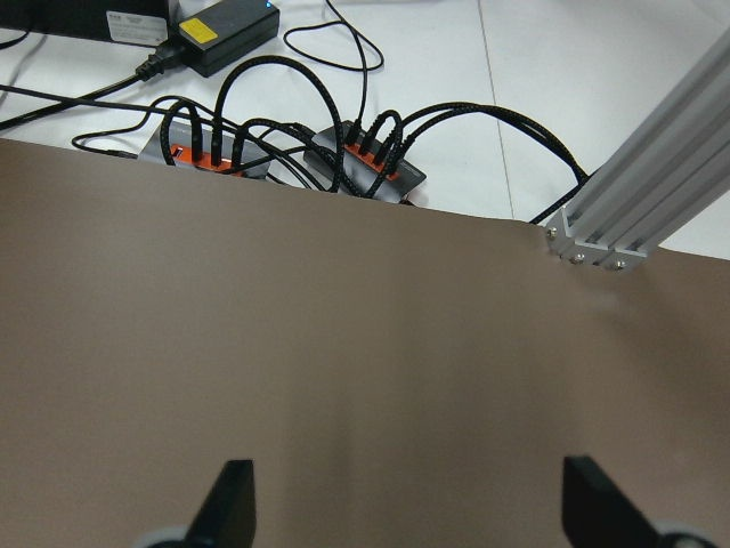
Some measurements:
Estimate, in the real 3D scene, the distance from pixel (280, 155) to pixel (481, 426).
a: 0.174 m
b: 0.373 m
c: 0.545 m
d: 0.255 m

d

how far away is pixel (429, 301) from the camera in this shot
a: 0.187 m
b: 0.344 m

b

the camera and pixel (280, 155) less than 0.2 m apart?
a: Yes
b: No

b

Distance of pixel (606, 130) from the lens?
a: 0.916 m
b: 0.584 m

b

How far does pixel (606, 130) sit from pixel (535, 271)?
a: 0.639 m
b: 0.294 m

b

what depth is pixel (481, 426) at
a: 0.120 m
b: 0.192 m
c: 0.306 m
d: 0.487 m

c

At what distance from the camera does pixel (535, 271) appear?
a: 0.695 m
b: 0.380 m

b

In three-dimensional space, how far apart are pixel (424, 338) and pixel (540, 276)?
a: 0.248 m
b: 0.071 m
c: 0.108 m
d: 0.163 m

c

